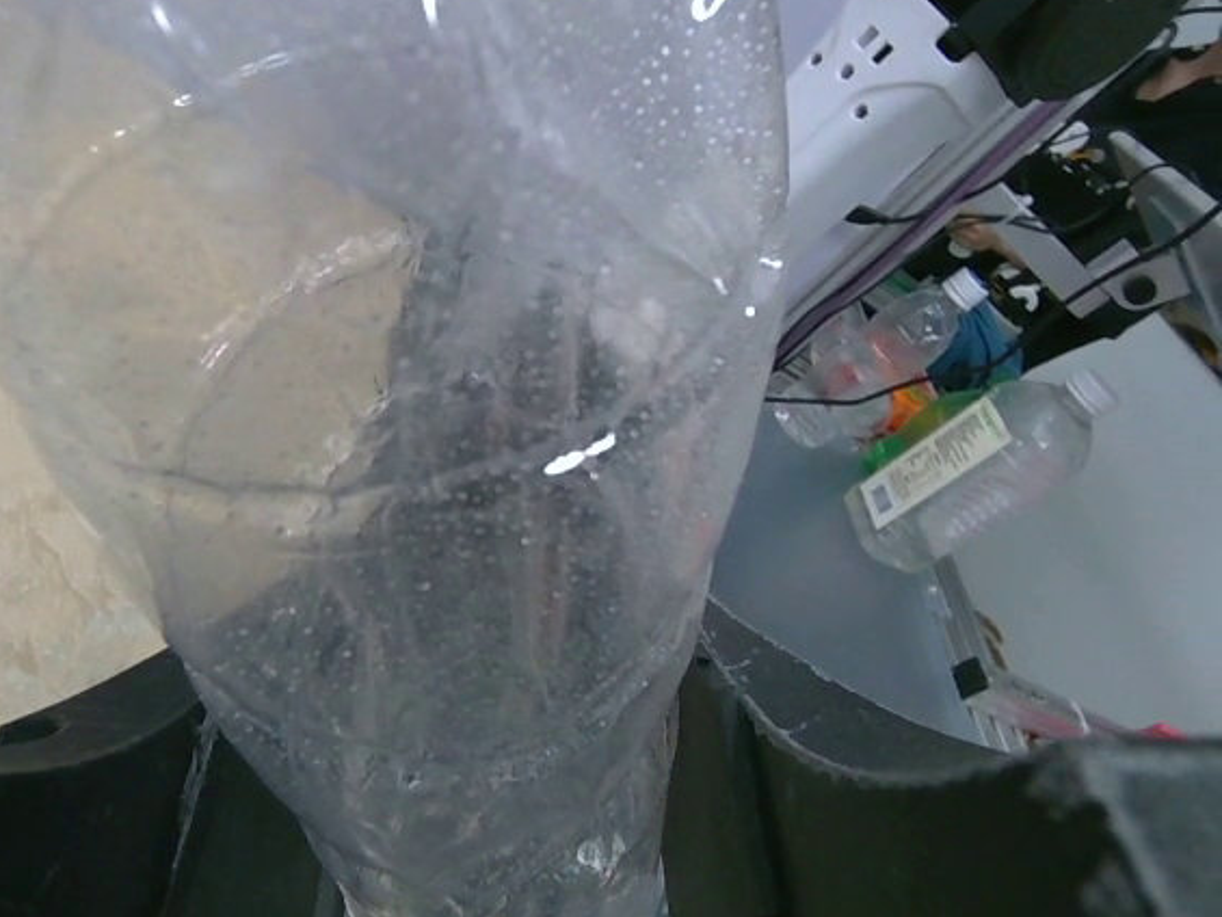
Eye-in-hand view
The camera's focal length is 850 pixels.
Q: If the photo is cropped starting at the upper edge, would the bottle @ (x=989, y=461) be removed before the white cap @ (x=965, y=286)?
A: no
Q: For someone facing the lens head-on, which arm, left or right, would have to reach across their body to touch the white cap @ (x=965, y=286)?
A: right
